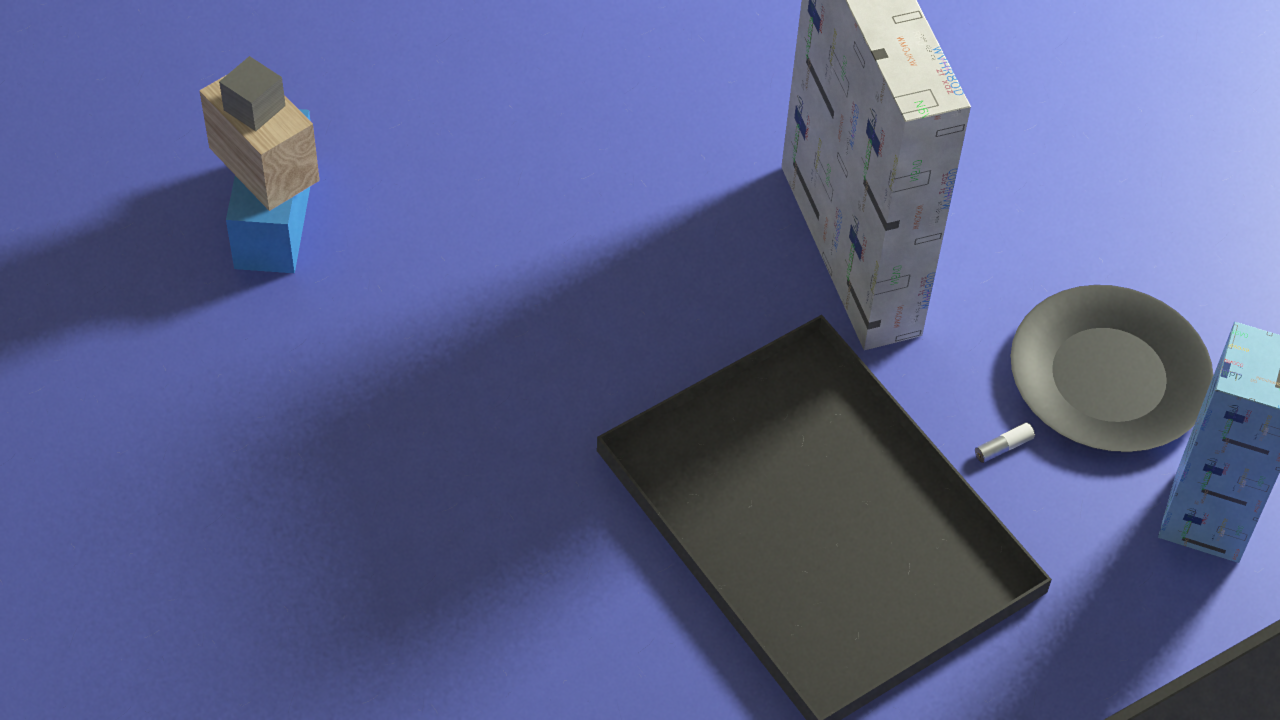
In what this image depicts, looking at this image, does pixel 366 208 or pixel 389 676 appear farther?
pixel 366 208

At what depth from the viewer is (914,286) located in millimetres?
2060

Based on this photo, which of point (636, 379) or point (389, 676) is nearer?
point (389, 676)

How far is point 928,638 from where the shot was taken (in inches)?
77.10

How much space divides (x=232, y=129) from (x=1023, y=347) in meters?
0.68

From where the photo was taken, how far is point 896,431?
6.785 ft

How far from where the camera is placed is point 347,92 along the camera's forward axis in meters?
2.26

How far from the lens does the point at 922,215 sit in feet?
6.50

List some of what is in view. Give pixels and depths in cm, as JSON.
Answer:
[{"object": "battery", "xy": [1004, 443], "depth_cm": 205.2}, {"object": "plate", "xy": [1111, 367], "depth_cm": 211.0}]

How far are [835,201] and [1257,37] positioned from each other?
0.51m

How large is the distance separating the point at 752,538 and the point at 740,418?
0.377 ft

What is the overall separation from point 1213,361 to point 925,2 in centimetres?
45.9

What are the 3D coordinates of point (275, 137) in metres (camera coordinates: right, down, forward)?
(-0.297, -0.181, 2.047)

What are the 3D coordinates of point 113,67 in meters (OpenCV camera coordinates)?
(-0.476, -0.264, 2.271)

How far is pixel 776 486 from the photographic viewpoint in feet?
6.67

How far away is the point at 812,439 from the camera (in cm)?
206.1

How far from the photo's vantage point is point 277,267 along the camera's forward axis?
214.0 centimetres

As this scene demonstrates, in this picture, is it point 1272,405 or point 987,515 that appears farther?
point 987,515
